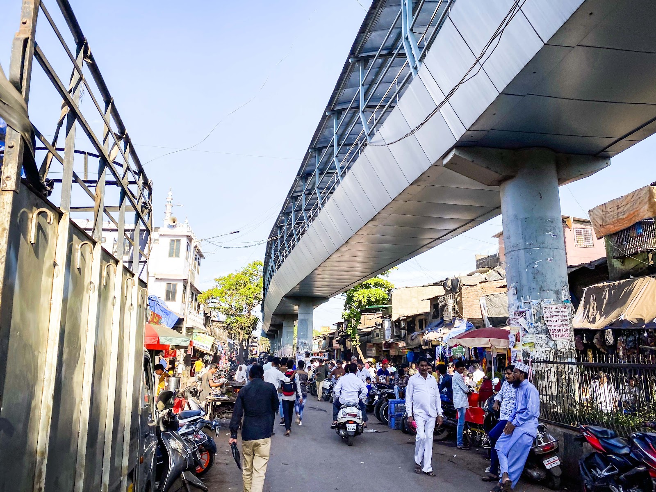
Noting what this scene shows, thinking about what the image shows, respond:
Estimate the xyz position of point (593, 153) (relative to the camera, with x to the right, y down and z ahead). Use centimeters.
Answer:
(480, -168, 877)

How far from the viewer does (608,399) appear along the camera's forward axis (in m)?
6.61

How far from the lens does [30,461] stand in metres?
2.04

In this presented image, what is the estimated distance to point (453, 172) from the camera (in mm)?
9484

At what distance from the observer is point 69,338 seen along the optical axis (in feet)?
8.13

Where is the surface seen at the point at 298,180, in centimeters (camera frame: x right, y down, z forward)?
(-119, -267, 1966)

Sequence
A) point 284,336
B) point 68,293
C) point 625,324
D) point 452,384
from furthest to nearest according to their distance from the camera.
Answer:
point 284,336 → point 625,324 → point 452,384 → point 68,293

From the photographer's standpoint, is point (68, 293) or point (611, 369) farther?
point (611, 369)

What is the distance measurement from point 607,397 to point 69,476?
21.9 feet

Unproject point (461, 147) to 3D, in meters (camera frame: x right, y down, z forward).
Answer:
(2.32, -1.72, 8.44)

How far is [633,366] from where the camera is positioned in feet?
20.9

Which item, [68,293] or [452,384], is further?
[452,384]

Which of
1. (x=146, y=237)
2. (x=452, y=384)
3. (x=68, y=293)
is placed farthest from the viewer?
(x=452, y=384)

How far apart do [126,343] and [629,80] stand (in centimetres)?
680

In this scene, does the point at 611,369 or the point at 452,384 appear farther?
the point at 452,384

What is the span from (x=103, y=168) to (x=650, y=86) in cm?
694

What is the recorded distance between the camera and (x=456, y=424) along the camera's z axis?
9984 millimetres

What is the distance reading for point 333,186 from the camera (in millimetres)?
15781

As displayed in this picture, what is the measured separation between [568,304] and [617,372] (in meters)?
1.74

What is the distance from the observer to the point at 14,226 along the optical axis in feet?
6.28

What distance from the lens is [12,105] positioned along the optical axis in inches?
73.8

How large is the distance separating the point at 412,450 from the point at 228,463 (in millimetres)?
3505

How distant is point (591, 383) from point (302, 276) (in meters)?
17.6
